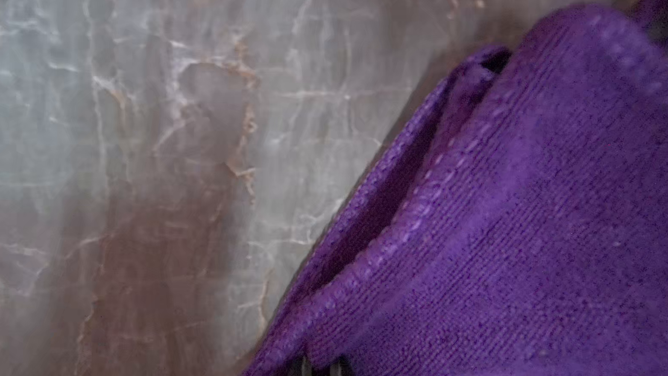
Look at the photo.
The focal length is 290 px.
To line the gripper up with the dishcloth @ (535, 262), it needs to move 6.1 centimeters to the right.
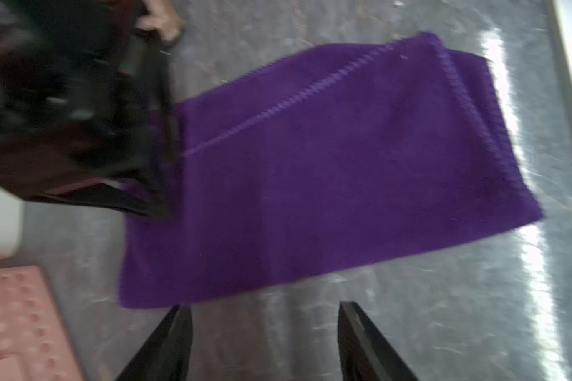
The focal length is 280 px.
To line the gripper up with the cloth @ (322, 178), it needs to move 4.1 centimeters to the right.
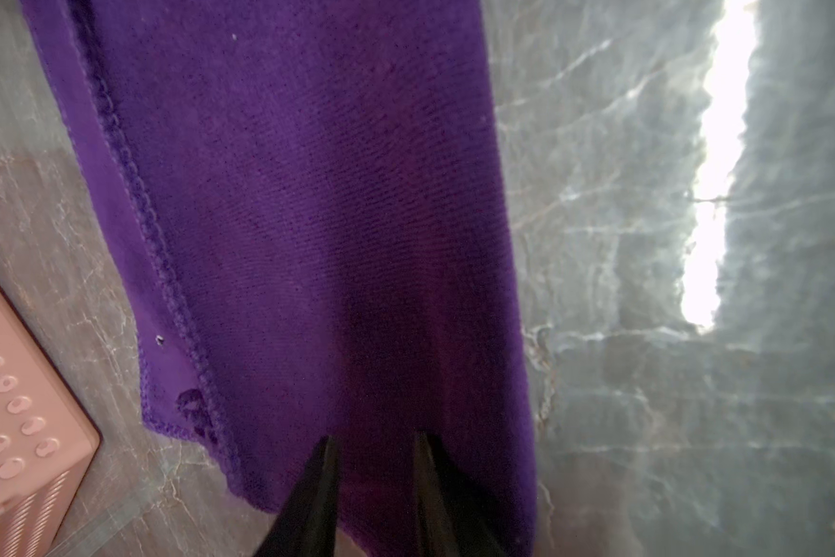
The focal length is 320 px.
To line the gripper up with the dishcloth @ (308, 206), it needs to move 1.9 centimeters to the left.
